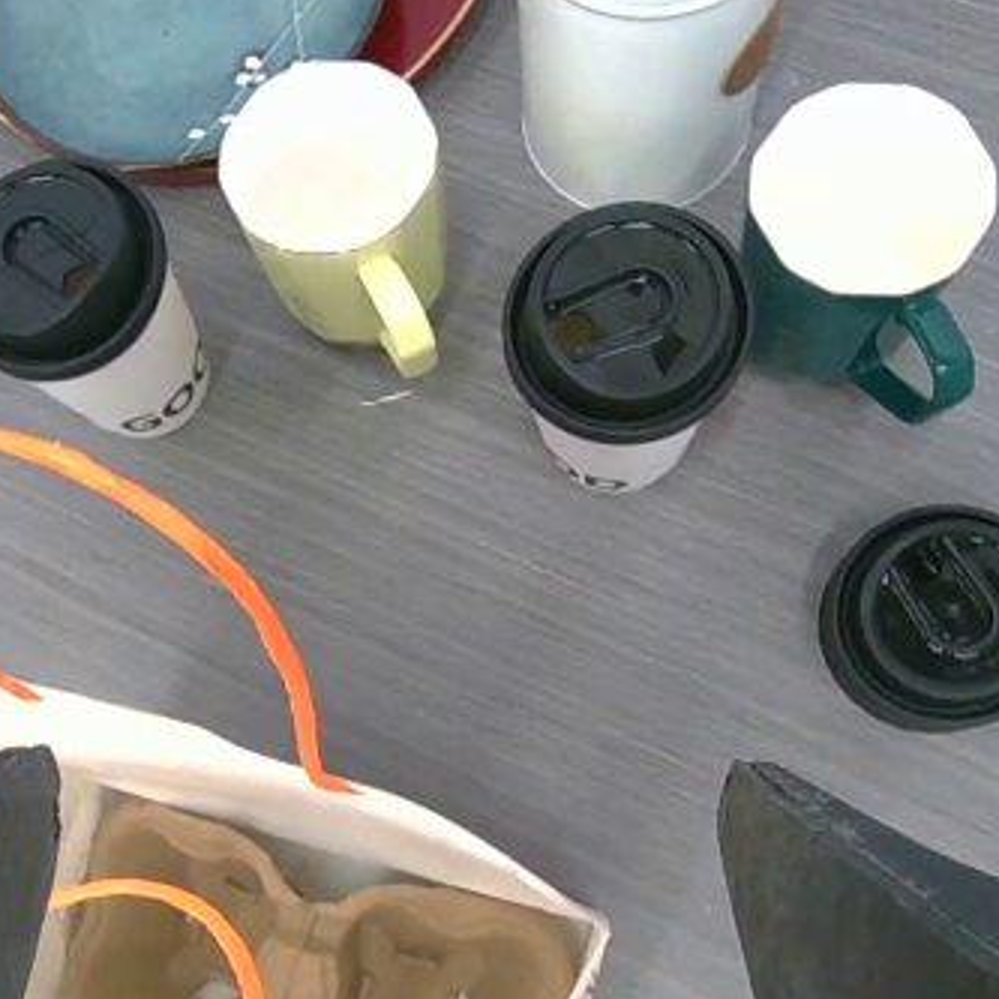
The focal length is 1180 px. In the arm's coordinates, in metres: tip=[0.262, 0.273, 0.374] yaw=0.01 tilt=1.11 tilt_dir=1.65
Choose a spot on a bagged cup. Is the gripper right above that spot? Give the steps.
Bagged cup: pixel (643, 58)
Going straight down, the gripper lands at: (520, 880)
Gap right in the image ~ 0.058 m
Gap up in the image ~ 0.298 m
Image right, in the arm's axes = (cos(yaw), sin(yaw)) = (cos(0.01), sin(0.01)) = (1.000, 0.010)
Image up, in the arm's axes = (-sin(yaw), cos(yaw)) = (-0.010, 1.000)
Move = gap right * image right + gap up * image up = 0.058 * (1.000, 0.010) + 0.298 * (-0.010, 1.000) = (0.055, 0.299) m
Goal = tip + move = (0.262, 0.273) + (0.055, 0.299) = (0.317, 0.572) m
Length of the move = sqrt(0.055**2 + 0.299**2) = 0.304 m
Lined up (within 0.02 m)? 0.304 >= 0.02, so no
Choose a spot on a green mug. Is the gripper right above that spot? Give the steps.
Green mug: pixel (814, 331)
Going straight down, the gripper lands at: (520, 880)
Gap right in the image ~ 0.119 m
Gap up in the image ~ 0.202 m
Image right, in the arm's axes = (cos(yaw), sin(yaw)) = (cos(0.01), sin(0.01)) = (1.000, 0.010)
Image up, in the arm's axes = (-sin(yaw), cos(yaw)) = (-0.010, 1.000)
Move = gap right * image right + gap up * image up = 0.119 * (1.000, 0.010) + 0.202 * (-0.010, 1.000) = (0.117, 0.203) m
Goal = tip + move = (0.262, 0.273) + (0.117, 0.203) = (0.379, 0.476) m
Length of the move = sqrt(0.117**2 + 0.203**2) = 0.234 m
Lined up (within 0.02 m)? 0.234 >= 0.02, so no
